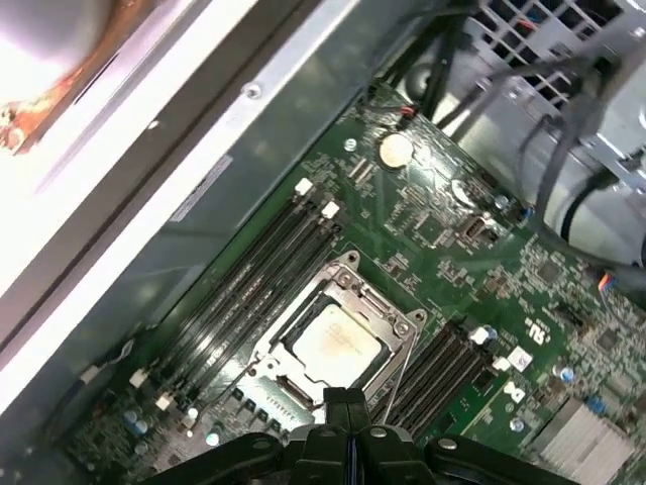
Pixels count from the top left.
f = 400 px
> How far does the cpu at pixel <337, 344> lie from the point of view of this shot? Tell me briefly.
The camera sees the cpu at pixel <337, 344> at a depth of 24.0 centimetres.
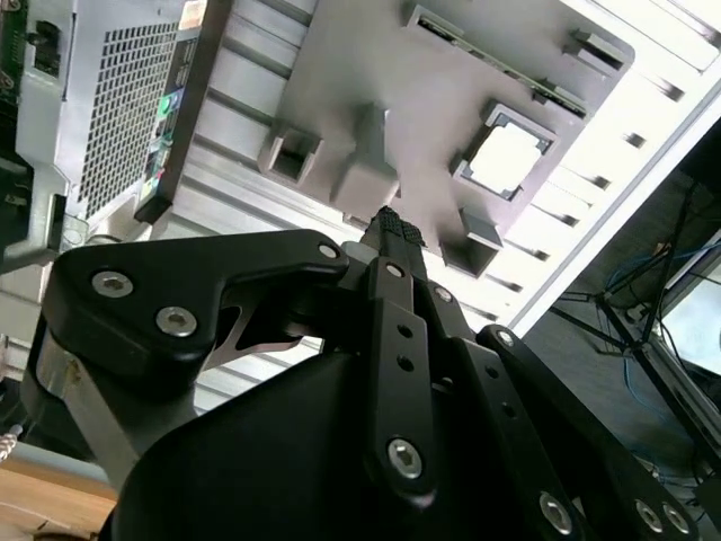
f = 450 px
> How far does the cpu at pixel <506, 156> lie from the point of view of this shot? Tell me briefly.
The camera sees the cpu at pixel <506, 156> at a depth of 34.0 centimetres.
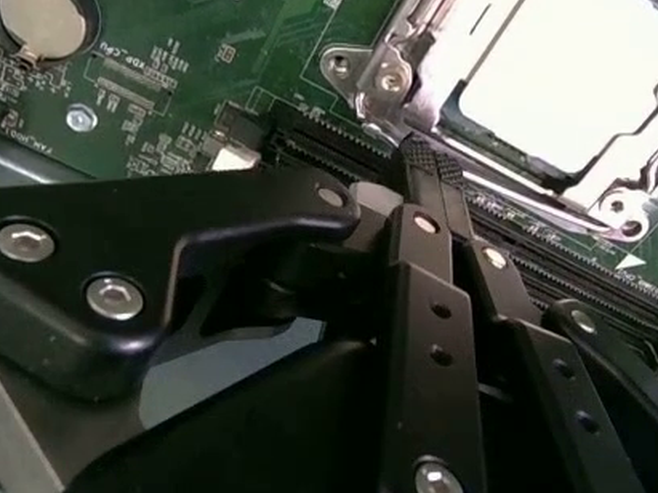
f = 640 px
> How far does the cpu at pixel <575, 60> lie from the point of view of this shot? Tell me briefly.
The camera sees the cpu at pixel <575, 60> at a depth of 14.2 centimetres.
